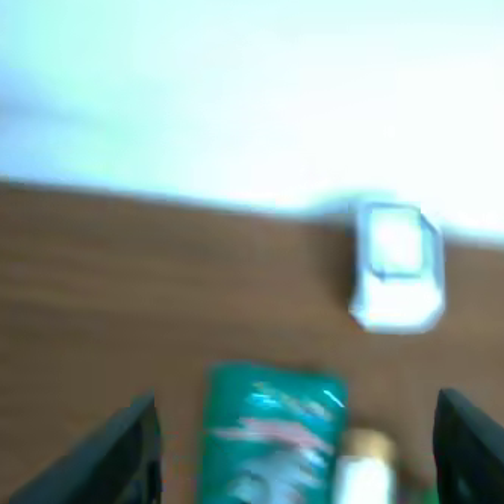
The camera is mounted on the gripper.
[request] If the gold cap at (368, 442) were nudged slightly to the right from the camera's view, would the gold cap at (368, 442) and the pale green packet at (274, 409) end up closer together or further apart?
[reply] further apart
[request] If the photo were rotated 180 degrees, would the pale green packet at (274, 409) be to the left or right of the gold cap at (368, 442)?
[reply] right
